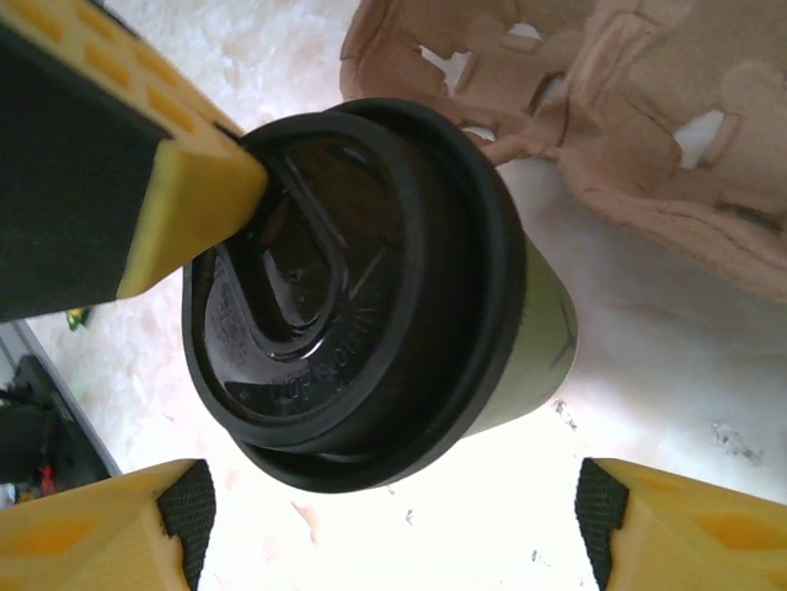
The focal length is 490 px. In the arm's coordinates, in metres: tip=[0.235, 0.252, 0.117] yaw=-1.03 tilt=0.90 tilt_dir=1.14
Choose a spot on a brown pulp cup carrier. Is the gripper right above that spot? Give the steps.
Brown pulp cup carrier: pixel (654, 99)
Spot straight below the gripper: (397, 483)
Offset right in the image ≈ 0.048 m
Offset up in the image ≈ 0.119 m
Image right, in the arm's axes = (cos(yaw), sin(yaw)) = (cos(-1.03), sin(-1.03)) = (0.515, -0.857)
Image up, in the arm's axes = (-sin(yaw), cos(yaw)) = (0.857, 0.515)
Move = offset right × image right + offset up × image up = 0.048 × (0.515, -0.857) + 0.119 × (0.857, 0.515) = (0.127, 0.020) m
New position = tip + move = (0.235, 0.252) + (0.127, 0.020) = (0.362, 0.272) m
Distance to move = √(0.127² + 0.020²) = 0.129 m
Lined up (within 0.02 m)? 0.129 ≥ 0.02, so no
